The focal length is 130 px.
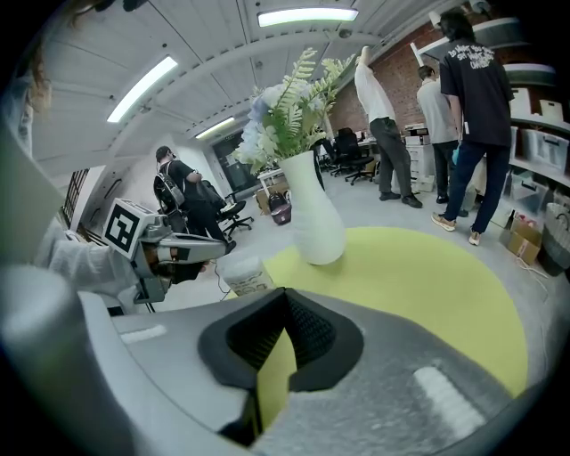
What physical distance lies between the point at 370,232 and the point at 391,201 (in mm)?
1717

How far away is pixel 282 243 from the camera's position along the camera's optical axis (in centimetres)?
157.6

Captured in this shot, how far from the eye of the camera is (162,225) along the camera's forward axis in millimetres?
184

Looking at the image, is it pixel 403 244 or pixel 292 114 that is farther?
pixel 403 244

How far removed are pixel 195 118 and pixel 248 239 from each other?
347.8cm

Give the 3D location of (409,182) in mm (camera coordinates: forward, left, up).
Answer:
(1200, -1430, 484)

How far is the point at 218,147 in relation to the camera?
428.0cm

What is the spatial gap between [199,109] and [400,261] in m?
4.085

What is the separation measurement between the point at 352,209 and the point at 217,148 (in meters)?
4.985

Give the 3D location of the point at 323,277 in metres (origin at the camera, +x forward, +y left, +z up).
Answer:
(0.227, -0.068, -0.095)

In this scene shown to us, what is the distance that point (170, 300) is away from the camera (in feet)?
4.070

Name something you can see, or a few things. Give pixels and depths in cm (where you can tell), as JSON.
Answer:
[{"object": "tabletop", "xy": [427, 275]}, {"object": "vase", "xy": [313, 223], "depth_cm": 21.3}]

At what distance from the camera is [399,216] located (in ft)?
3.936

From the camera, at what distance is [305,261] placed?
10.96 inches

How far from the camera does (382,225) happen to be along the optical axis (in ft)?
3.946

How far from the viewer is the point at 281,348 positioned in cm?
14.4

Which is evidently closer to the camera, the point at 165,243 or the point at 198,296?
the point at 165,243

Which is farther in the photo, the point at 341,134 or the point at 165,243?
the point at 341,134
